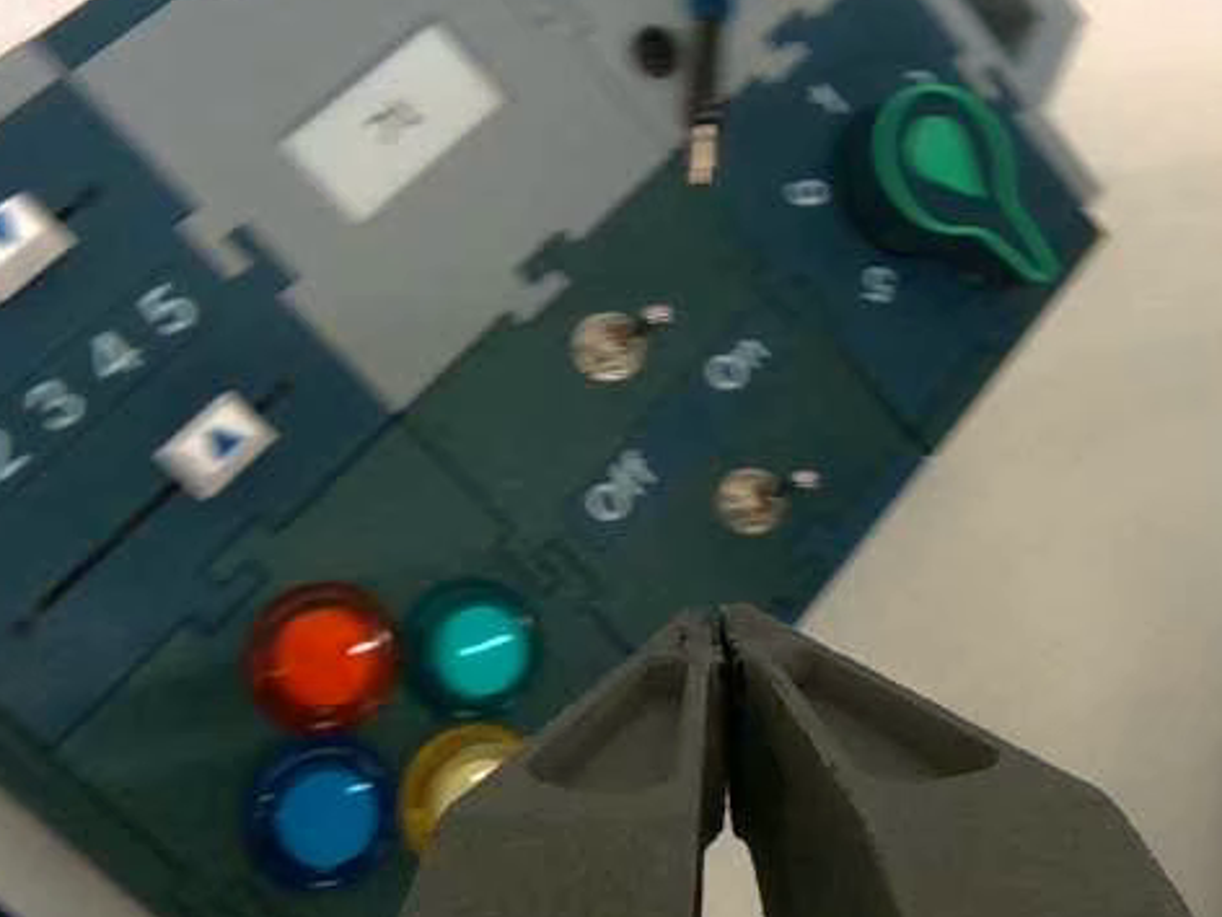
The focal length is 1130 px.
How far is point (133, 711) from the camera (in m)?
0.231
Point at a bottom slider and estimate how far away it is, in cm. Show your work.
Position in the image: (221, 449)
Opposite edges: (178, 483), (251, 409)
Size in pixels = sqrt((251 - 178)^2 + (483 - 409)^2) = 104 px
Real size: about 2.1 cm
Distance from the camera = focal length * real size / size in pixels = 1130 * 2.1 / 104 = 22.8 cm
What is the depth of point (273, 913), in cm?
23.9
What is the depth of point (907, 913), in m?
0.071
